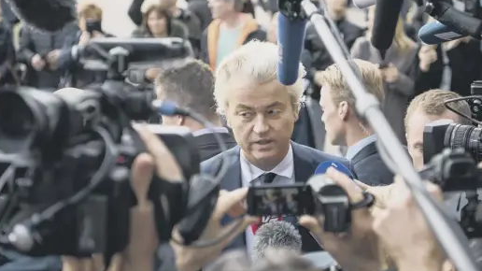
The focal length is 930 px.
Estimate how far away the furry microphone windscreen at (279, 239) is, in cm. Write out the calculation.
Edges: (254, 240), (301, 240)
True size ≈ 10.2 cm
Size in pixels = 301 - 254 = 47 px
Distance = focal length * true size / size in pixels = 930 * 10.2 / 47 = 201.8 cm
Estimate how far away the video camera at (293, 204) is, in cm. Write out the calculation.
Edges: (248, 187), (351, 209)
True size ≈ 17.8 cm
Size in pixels = sqrt((351 - 248)^2 + (209 - 187)^2) = 105 px
Distance = focal length * true size / size in pixels = 930 * 17.8 / 105 = 157.7 cm
